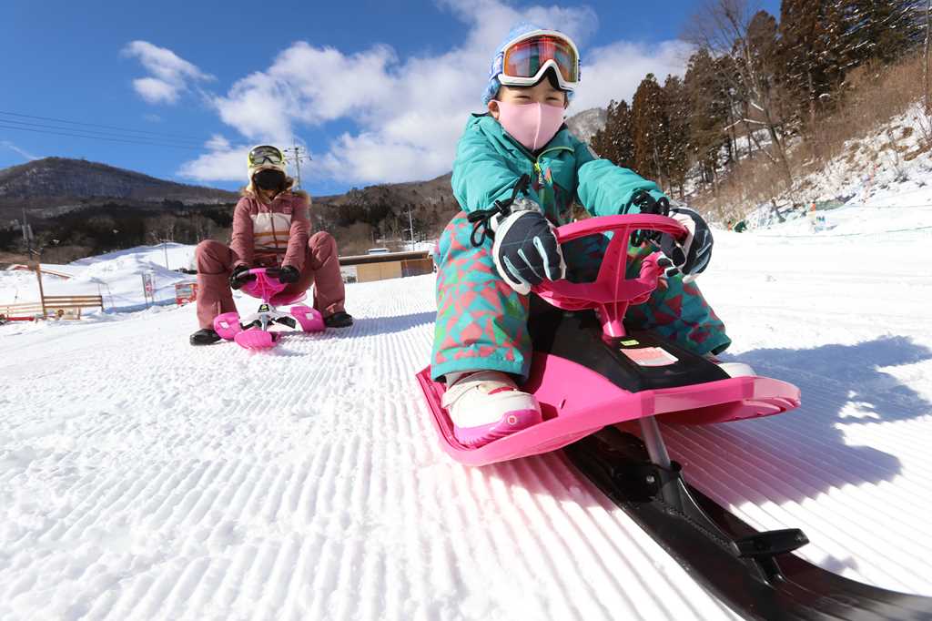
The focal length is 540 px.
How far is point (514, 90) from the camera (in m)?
1.143
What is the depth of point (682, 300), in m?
1.032
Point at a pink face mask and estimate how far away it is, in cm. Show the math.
Position in the image: (531, 122)
Edges: (499, 117), (559, 127)
Span in pixels = sqrt((559 - 499)**2 + (127 - 117)**2) = 61 px
Real span ~ 13.2 cm
Distance = focal length * real span / span in pixels = 540 * 13.2 / 61 = 116.9 cm
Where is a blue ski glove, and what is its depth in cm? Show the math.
Position in the image: (527, 247)
Edges: (514, 200), (536, 283)
Span in pixels = sqrt((536 - 514)**2 + (283 - 200)**2) = 86 px
Real span ~ 12.7 cm
Distance = focal length * real span / span in pixels = 540 * 12.7 / 86 = 79.7 cm
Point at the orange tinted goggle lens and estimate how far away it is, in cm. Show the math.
Position in the image: (539, 55)
Edges: (504, 58), (578, 59)
Span in pixels = sqrt((578 - 504)**2 + (59 - 58)**2) = 74 px
Real span ~ 15.3 cm
Distance = focal length * real span / span in pixels = 540 * 15.3 / 74 = 111.6 cm
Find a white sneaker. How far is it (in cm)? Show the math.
Position in the image: (488, 406)
Edges: (440, 400), (540, 414)
Span in pixels = sqrt((540 - 440)**2 + (414 - 400)**2) = 101 px
Real span ~ 14.6 cm
Distance = focal length * real span / span in pixels = 540 * 14.6 / 101 = 78.1 cm
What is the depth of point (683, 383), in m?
0.688
